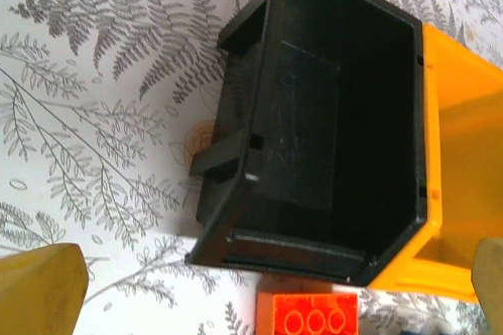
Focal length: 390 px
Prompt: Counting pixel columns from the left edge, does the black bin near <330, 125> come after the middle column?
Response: yes

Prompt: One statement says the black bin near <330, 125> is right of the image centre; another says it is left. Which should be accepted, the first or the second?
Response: the first

